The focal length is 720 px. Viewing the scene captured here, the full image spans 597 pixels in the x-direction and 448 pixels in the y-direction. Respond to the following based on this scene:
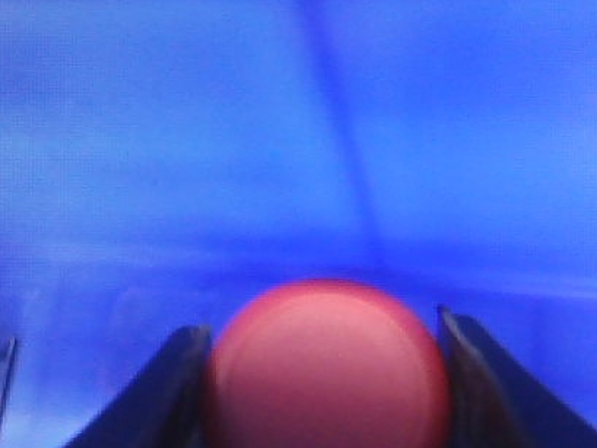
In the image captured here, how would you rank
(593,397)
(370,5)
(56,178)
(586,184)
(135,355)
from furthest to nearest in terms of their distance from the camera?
(135,355), (593,397), (56,178), (586,184), (370,5)

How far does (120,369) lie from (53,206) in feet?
0.171

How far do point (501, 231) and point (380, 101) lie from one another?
58 millimetres

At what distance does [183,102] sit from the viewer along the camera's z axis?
4.46 inches

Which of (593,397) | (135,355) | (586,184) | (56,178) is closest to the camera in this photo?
(586,184)

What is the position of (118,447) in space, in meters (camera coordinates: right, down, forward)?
(-0.020, 0.024, 0.081)

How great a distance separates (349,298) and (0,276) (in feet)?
0.452

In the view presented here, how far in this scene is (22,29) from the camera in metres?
0.099

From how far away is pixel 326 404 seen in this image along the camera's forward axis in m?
0.101

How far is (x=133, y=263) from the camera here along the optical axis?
203 mm

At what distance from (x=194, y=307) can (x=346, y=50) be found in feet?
0.387

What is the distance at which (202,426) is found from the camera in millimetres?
103

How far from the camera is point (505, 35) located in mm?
88

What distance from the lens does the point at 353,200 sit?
0.475 feet

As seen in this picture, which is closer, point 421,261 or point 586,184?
point 586,184

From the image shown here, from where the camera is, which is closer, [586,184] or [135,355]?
[586,184]

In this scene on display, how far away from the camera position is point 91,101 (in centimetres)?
11.6

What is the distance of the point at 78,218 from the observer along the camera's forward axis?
0.175m

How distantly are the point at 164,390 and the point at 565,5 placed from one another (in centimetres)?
6.7

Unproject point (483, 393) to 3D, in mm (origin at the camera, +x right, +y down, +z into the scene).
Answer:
(23, 21, 91)

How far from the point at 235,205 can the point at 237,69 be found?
0.055m

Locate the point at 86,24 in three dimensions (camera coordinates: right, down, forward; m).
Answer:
(-0.028, -0.027, 0.095)

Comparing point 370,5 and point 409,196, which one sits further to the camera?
point 409,196
